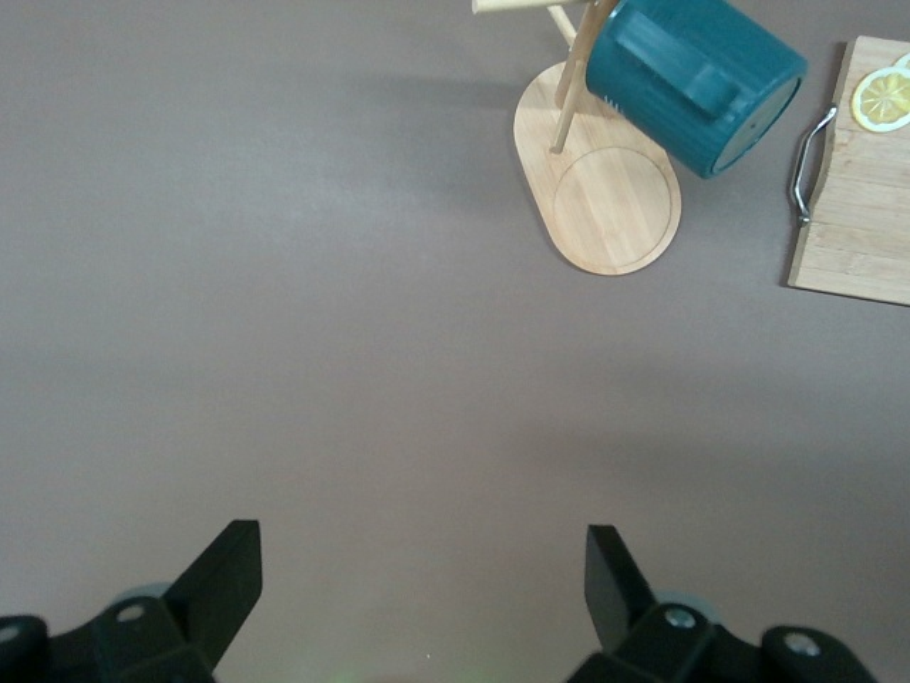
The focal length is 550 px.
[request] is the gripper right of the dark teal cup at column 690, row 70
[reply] no
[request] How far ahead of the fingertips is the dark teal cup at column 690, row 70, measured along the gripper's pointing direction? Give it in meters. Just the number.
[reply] 0.138
